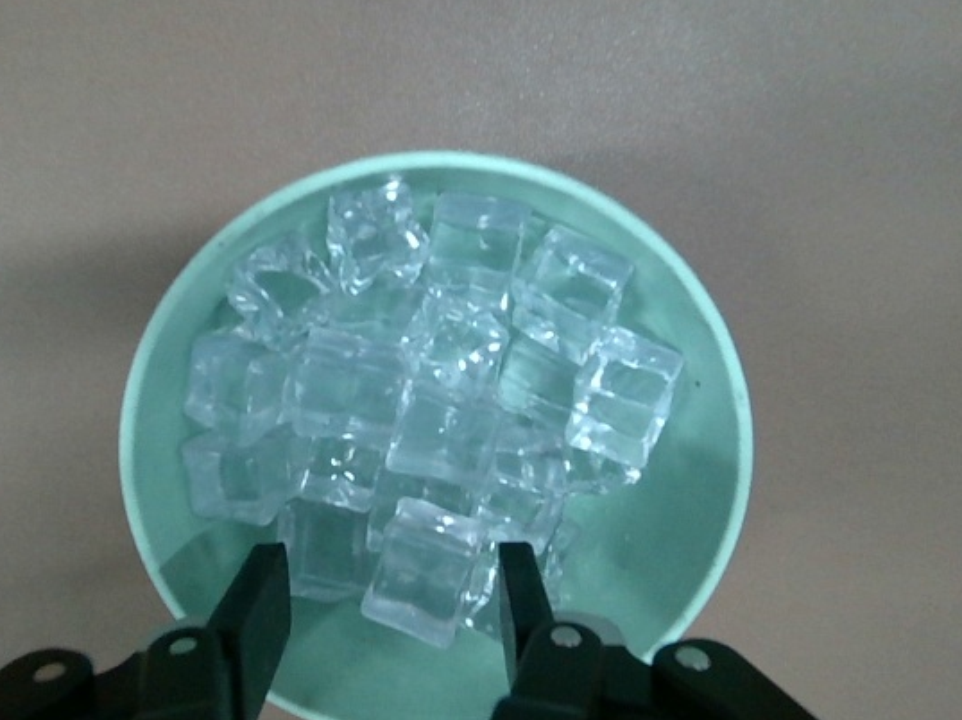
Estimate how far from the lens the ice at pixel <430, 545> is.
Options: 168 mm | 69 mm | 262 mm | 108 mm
168 mm
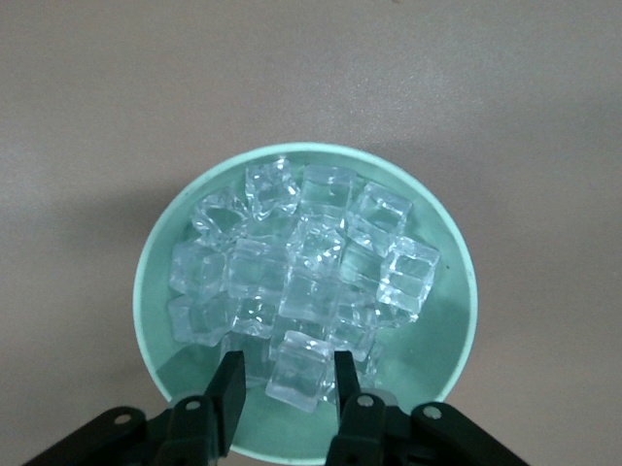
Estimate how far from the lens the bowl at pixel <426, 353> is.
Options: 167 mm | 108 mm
167 mm
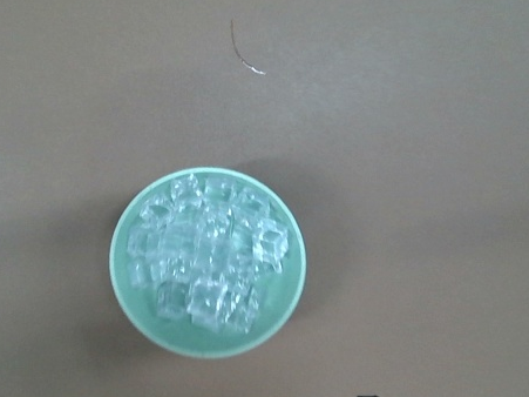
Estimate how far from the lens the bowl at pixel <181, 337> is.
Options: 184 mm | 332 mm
332 mm
